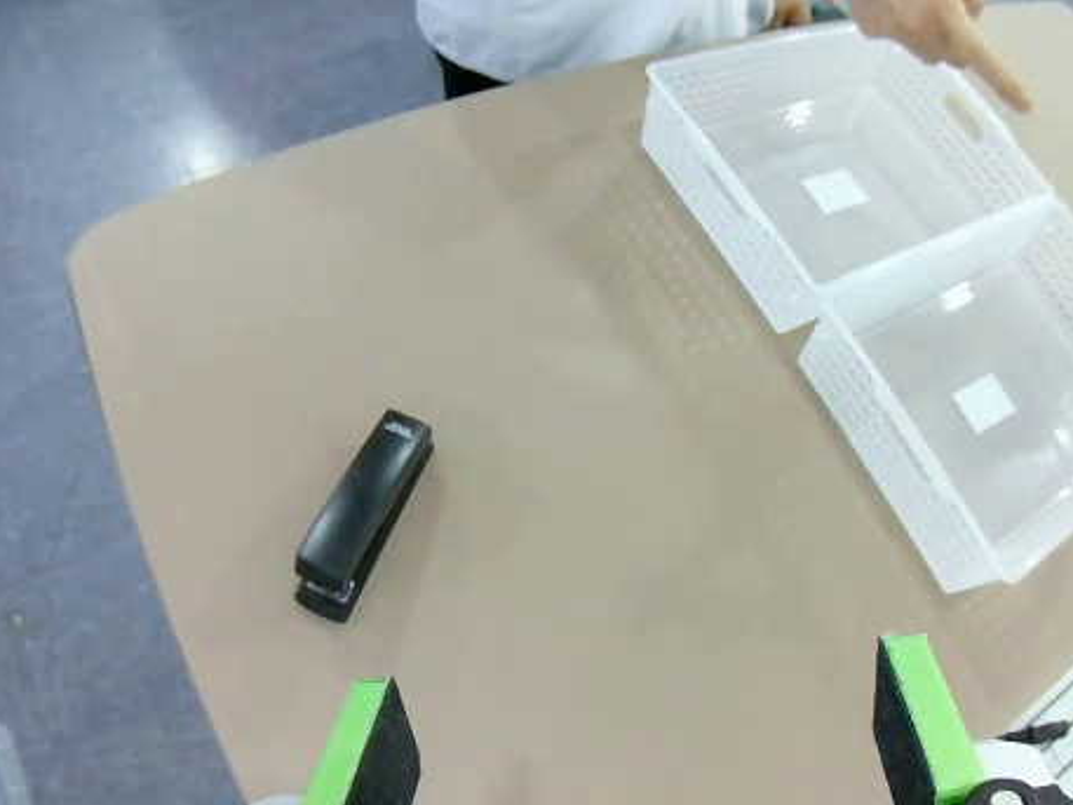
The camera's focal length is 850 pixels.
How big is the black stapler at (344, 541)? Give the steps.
True size ~ 12.0 cm
Edge pixels: (310, 609), (407, 417)
Size in pixels = sqrt((407 - 310)**2 + (609 - 417)**2) = 215 px
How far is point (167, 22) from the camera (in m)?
1.85
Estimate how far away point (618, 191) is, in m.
0.61
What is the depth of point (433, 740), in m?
0.44
